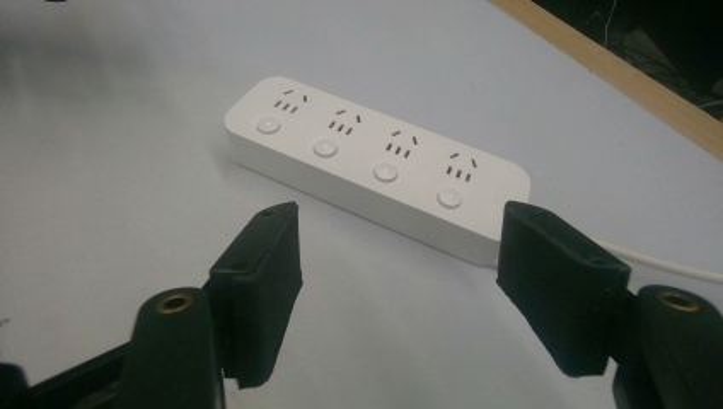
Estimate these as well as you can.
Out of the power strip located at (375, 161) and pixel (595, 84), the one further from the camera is pixel (595, 84).
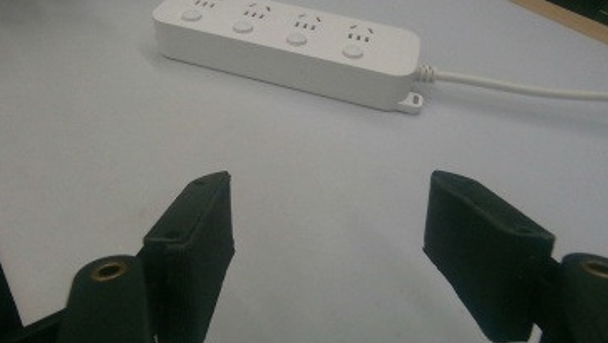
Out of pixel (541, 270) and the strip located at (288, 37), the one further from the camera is the strip located at (288, 37).
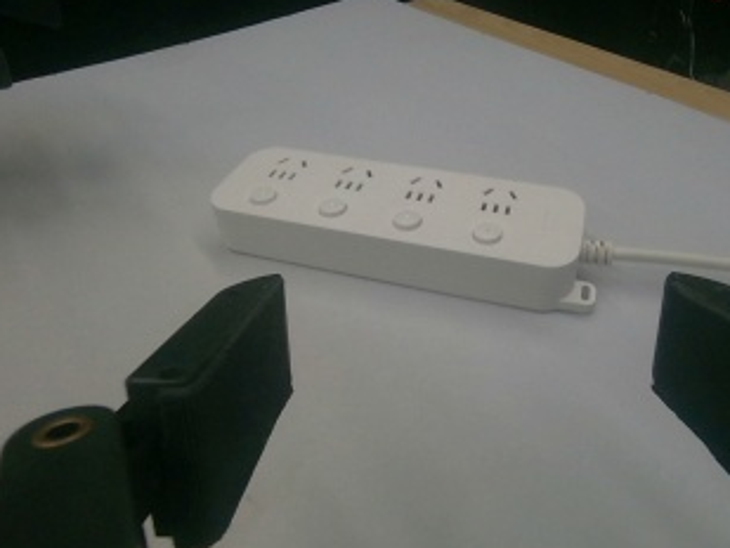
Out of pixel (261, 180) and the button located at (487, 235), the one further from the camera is pixel (261, 180).
